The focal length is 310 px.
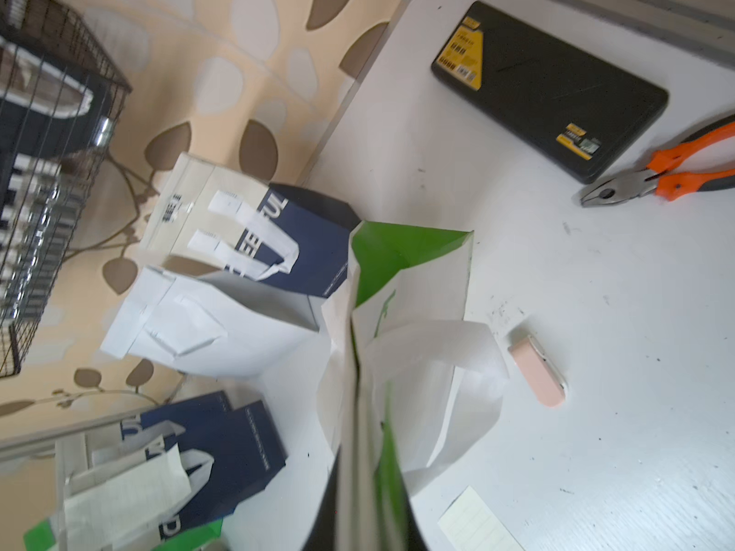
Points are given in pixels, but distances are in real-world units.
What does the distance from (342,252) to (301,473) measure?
0.377 m

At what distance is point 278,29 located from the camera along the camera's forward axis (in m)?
0.435

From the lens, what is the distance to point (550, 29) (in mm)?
354

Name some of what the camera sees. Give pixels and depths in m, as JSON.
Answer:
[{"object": "pliers", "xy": [667, 160], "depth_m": 0.276}]

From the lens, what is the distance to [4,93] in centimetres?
22.2

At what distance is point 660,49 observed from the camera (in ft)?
0.982

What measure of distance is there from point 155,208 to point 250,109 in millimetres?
255

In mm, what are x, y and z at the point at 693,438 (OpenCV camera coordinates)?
(277, 130, 272)

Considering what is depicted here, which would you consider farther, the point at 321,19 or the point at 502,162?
the point at 321,19

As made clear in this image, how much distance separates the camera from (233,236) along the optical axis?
366 millimetres

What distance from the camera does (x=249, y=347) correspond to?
50.9 centimetres

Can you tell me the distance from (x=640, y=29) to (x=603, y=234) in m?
0.199

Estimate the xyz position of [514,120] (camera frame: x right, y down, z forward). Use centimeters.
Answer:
(16.4, -16.2, 34.7)

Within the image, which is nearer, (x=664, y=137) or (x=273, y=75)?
(x=664, y=137)

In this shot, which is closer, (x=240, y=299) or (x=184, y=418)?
(x=240, y=299)

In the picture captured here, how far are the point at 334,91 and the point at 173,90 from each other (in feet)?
0.828

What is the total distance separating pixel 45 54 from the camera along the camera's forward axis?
8.72 inches

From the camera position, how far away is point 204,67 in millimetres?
414
